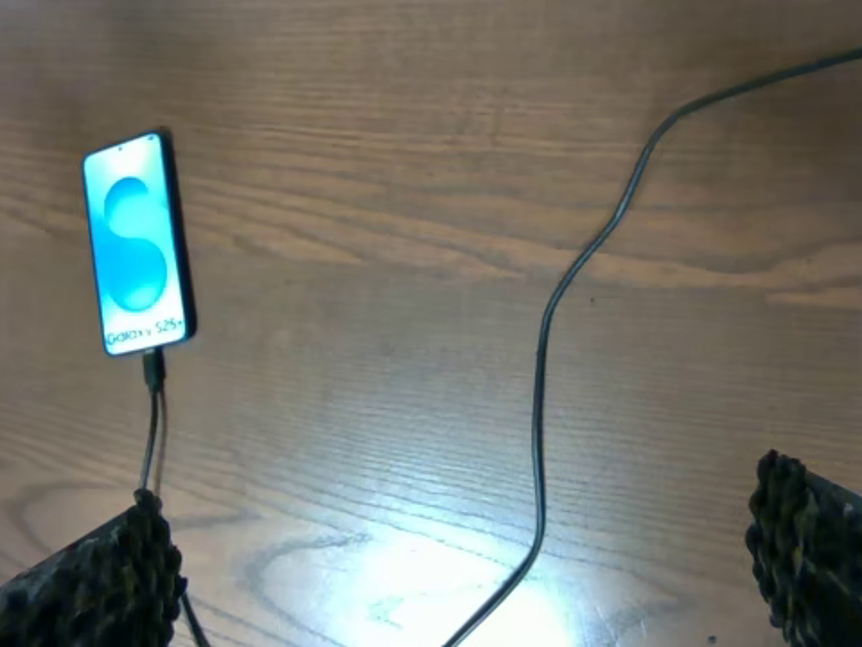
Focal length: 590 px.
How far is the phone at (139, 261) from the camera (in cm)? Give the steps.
Physical size: about 15.7 cm
Opposite edges: (123, 142), (152, 348)
Apparent size = sqrt((152 - 123)^2 + (348 - 142)^2) = 208 px
Distance from the camera = focal length * physical size / apparent size = 590 * 15.7 / 208 = 44.5 cm
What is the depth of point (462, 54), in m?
0.384
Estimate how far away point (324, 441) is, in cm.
39.4
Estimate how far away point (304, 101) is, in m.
0.410
